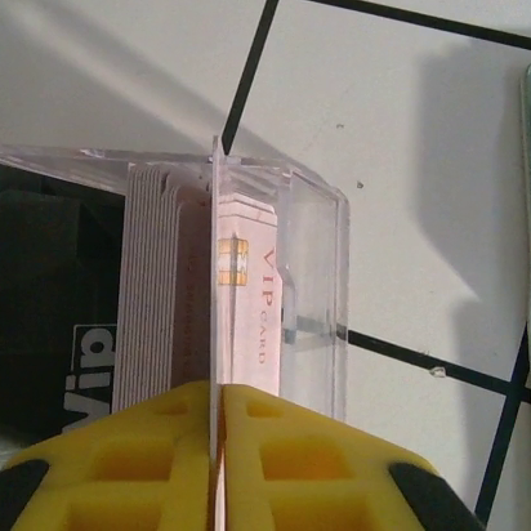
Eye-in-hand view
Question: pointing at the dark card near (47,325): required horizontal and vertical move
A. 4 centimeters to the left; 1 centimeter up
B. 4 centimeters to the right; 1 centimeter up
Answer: A.

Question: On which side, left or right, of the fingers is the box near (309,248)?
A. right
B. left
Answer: A.

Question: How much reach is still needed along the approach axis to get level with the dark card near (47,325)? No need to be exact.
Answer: 2 centimeters

